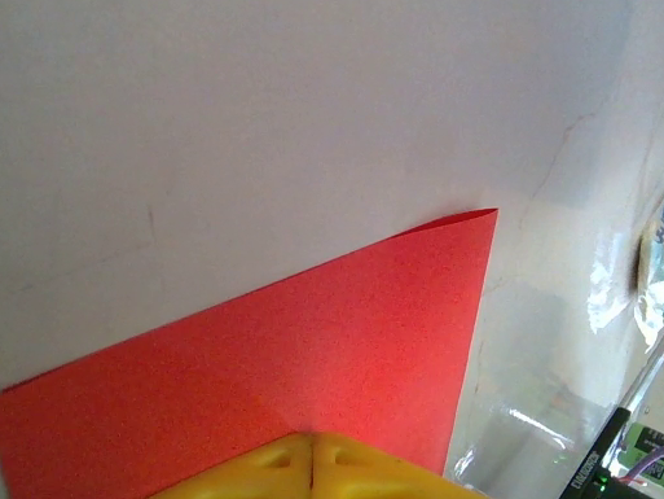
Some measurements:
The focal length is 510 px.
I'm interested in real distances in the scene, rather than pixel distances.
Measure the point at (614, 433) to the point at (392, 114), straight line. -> ~43 centimeters
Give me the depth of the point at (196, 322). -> ~7 centimeters
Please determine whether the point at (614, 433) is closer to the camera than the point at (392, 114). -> no
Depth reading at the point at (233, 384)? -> ~7 centimeters
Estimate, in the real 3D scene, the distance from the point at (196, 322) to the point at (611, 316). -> ~28 centimeters
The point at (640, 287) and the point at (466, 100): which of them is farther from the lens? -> the point at (640, 287)
